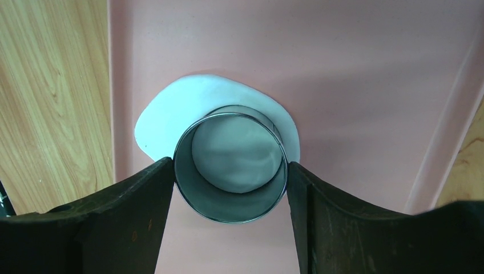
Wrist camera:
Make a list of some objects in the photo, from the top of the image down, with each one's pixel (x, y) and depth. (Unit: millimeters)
- pink tray: [382, 98]; 154 mm
- white dough: [158, 130]; 176 mm
- white dough: [235, 154]; 174 mm

